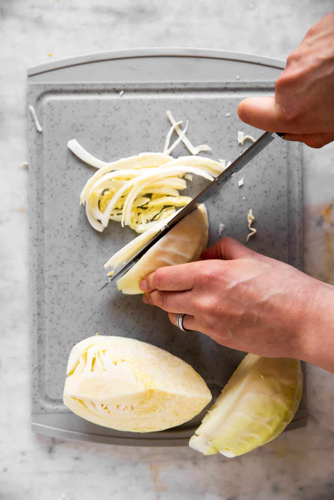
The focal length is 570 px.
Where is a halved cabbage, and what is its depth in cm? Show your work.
Location: (132, 385)
Opposite edges: (66, 372), (210, 400)
Size in the image = √((210 − 66)² + (400 − 372)²) = 147 px
Real size ≈ 13.1 cm
Distance = focal length × real size / size in the image = 570 × 13.1 / 147 = 50.8 cm
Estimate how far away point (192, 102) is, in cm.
55.6
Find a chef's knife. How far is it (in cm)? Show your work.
Location: (199, 199)
Opposite edges: (100, 289), (277, 132)
Size in the image = √((277 − 100)² + (289 − 132)²) = 237 px
Real size ≈ 21.0 cm
Distance = focal length × real size / size in the image = 570 × 21.0 / 237 = 50.5 cm
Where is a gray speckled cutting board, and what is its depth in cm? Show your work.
Location: (88, 248)
Opposite edges: (73, 437), (184, 50)
Size in the image = √((184 − 73)² + (437 − 50)²) = 403 px
Real size ≈ 39.3 cm
Distance = focal length × real size / size in the image = 570 × 39.3 / 403 = 55.6 cm
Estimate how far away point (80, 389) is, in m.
0.502
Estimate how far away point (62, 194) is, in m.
0.557
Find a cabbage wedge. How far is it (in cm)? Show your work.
Location: (251, 407)
Opposite edges: (203, 454), (299, 361)
Size in the image = √((299 − 203)² + (454 − 361)²) = 134 px
Real size ≈ 12.2 cm
Distance = focal length × real size / size in the image = 570 × 12.2 / 134 = 51.9 cm
